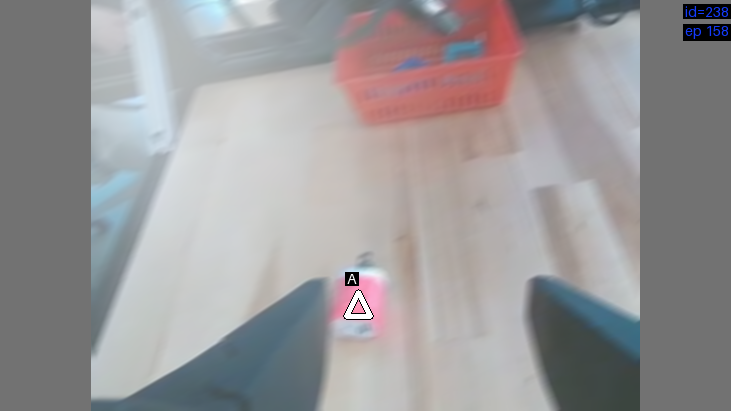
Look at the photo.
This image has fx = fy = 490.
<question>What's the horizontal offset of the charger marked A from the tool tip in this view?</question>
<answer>3.1 cm left</answer>
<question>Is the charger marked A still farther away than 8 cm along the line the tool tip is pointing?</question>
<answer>yes</answer>
